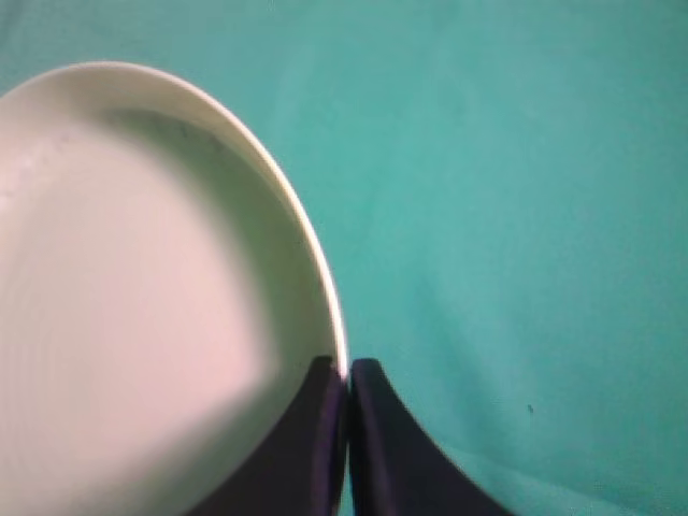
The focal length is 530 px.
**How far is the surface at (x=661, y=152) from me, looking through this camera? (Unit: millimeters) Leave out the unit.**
342

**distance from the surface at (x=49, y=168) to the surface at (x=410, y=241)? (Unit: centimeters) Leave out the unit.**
21.5

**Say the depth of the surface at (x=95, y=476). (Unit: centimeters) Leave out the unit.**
14.4

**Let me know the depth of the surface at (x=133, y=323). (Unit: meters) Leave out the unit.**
0.146

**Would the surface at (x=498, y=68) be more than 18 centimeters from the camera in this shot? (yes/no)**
Yes.

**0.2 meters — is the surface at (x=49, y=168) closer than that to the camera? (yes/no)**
Yes.

